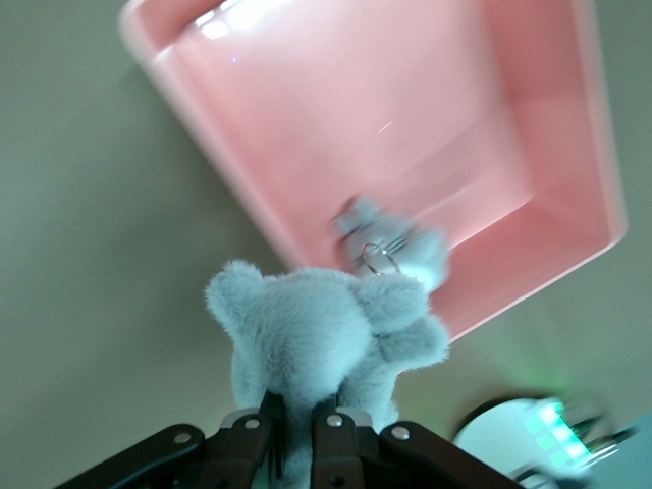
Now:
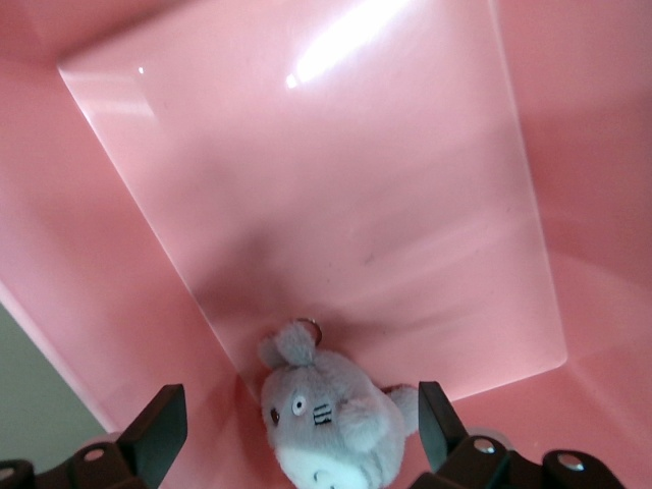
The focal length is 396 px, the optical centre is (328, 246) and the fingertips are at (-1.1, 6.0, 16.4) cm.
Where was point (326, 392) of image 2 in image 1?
[396, 231]
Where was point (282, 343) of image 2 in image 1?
[357, 212]
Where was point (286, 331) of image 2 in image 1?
[358, 203]
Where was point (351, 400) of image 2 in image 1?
[414, 230]
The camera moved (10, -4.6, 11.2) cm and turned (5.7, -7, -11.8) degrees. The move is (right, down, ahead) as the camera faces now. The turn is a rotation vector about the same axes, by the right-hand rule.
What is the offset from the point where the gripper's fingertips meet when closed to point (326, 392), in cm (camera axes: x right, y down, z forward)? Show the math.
In image 1: (396, 231)
Lens distortion: small
Corrected for the turn = (396, 231) rotated by (-5.7, 7, 11.8) degrees = (445, 290)
Shift in x = 445 - 326 = 119 px
Pixels from centre = 445 - 328 = 117 px
Depth = (focal length * move right - pixels from centre * move ahead) / shift = (396 * 10 - 117 * 11.2) / 119 = (3960 - 1310.4) / 119 = 2649.6 / 119 = 22.3 cm
Right of the camera = (x - centre x) * depth / focal length = (326 - 328) * 22.3 / 396 = -0.1 cm
Down from the camera = (y - centre y) * depth / focal length = (392 - 246) * 22.3 / 396 = 8.2 cm
Offset = (right, down, depth) - fingertips = (-0.1, 8.2, 22.3) - (-1.1, 6.0, 16.4) = (1.0, 2.2, 5.9) cm
Between the fingers? no
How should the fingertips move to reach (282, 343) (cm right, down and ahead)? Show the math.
In image 1: (357, 212)
Lens distortion: small
Corrected for the turn = (357, 212) rotated by (-5.7, 7, 11.8) degrees = (408, 263)
Shift in x = 408 - 282 = 126 px
Pixels from centre = 408 - 328 = 80 px
Depth = (focal length * move right - pixels from centre * move ahead) / shift = (396 * 10 - 80 * 11.2) / 126 = (3960 - 896) / 126 = 3064 / 126 = 24.3 cm
Right of the camera = (x - centre x) * depth / focal length = (282 - 328) * 24.3 / 396 = -2.8 cm
Down from the camera = (y - centre y) * depth / focal length = (343 - 246) * 24.3 / 396 = 6.0 cm
Offset = (right, down, depth) - fingertips = (-2.8, 6.0, 24.3) - (-1.1, 6.0, 16.4) = (-1.7, 0.0, 7.9) cm
Between the fingers? no
